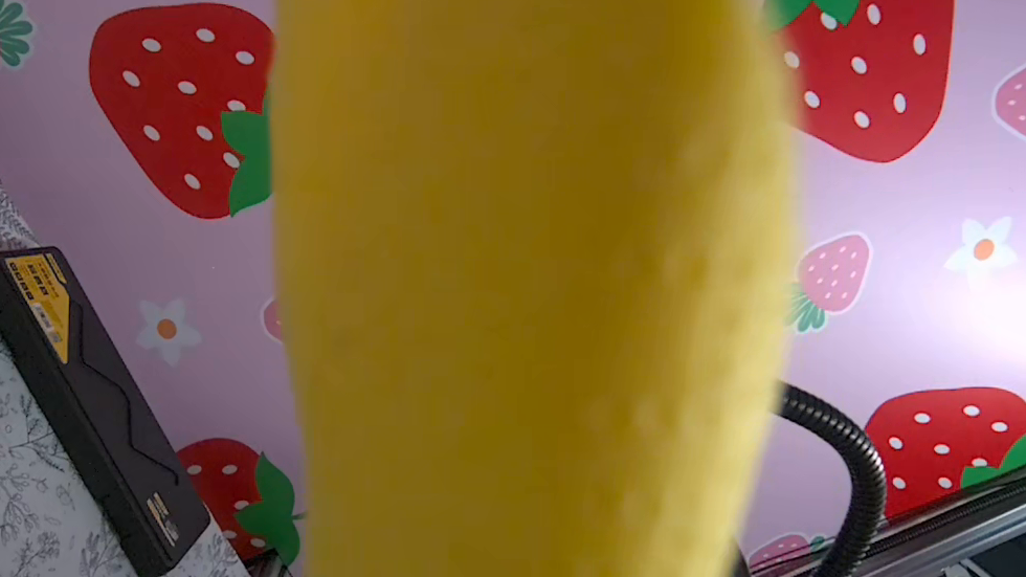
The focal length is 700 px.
Can the hand, opened 100 millimetres, get around the black box @ [28, 293]?
Yes

From this vantage point, how far off is the black box @ [28, 293], in millimeters? Number only.
503

